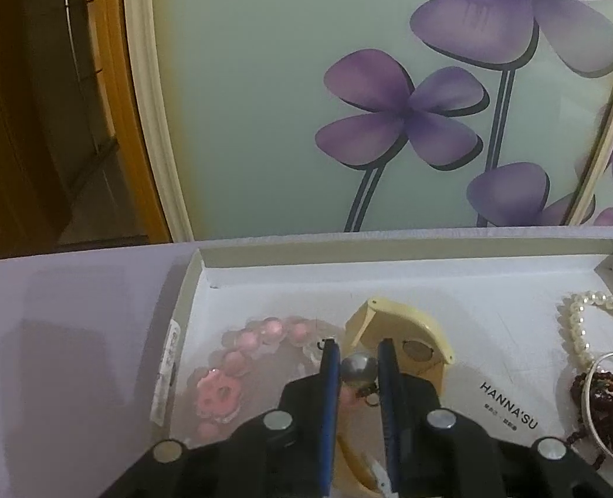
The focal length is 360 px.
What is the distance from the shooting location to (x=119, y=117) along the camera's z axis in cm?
45.9

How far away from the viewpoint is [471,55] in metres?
0.442

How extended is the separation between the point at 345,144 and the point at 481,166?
0.250 meters

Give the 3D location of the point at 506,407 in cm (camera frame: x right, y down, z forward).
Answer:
(9.2, 7.5, 13.9)

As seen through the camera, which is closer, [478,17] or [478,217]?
[478,17]

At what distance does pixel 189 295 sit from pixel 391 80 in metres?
0.441

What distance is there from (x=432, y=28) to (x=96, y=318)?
1.690 ft

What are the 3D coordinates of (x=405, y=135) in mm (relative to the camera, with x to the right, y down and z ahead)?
(153, -182, 538)

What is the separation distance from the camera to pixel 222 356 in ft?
0.538

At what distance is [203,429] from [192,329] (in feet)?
0.172

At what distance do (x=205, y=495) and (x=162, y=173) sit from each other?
55.0cm

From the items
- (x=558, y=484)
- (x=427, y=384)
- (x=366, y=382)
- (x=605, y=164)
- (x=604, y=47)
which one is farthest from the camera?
(x=605, y=164)

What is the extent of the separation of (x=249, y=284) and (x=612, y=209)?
0.962 m

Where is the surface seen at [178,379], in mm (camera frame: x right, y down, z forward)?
(-59, 57, 148)

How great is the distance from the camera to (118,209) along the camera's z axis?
170.2 centimetres

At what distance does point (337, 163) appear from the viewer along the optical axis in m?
0.569

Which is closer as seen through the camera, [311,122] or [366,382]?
[366,382]

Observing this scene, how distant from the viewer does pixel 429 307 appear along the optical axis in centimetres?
18.6

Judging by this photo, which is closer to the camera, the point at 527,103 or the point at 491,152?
the point at 527,103

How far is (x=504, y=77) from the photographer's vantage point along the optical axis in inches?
18.13

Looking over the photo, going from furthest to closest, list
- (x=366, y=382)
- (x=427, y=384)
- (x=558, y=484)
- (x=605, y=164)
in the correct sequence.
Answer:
1. (x=605, y=164)
2. (x=366, y=382)
3. (x=427, y=384)
4. (x=558, y=484)

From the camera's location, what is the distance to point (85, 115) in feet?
5.873

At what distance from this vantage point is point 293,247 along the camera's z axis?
19.6cm
